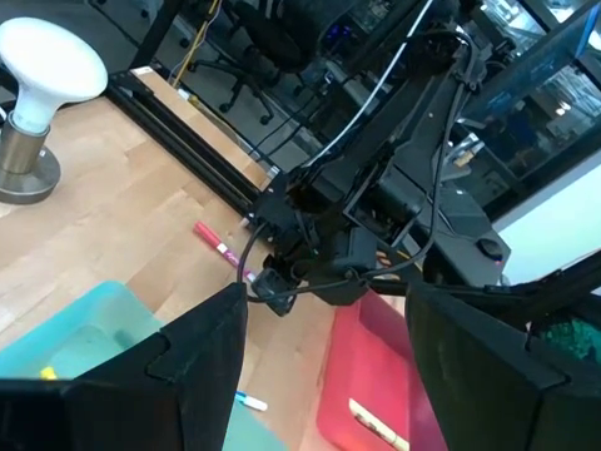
1. How far is point x=33, y=351 from me, looking through this camera? Reply in plain English.
The depth is 0.315 metres.
2. Point x=190, y=110 — depth? Reply in plain English.
Somewhere near 0.785 metres.
3. Going by depth from the camera, is point x=318, y=420 the nearer one relative to point x=309, y=109?
yes
4. Point x=488, y=94 or point x=552, y=307: which one is nearer the camera? Reply in plain English.
Point x=552, y=307, it seems.
